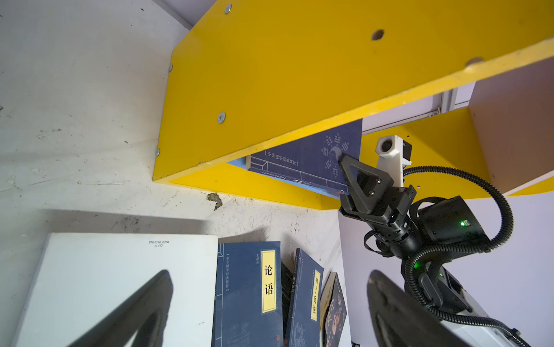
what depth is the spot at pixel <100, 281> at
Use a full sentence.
The spot at pixel <100, 281> is at a depth of 7.2 in.
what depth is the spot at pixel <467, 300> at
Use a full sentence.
The spot at pixel <467, 300> is at a depth of 11.0 in.
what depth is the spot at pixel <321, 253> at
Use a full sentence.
The spot at pixel <321, 253> is at a depth of 23.7 in.
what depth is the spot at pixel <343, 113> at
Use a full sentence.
The spot at pixel <343, 113> is at a depth of 4.2 in.
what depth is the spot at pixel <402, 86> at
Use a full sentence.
The spot at pixel <402, 86> is at a depth of 3.6 in.
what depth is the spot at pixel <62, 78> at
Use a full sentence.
The spot at pixel <62, 78> is at a depth of 8.0 in.
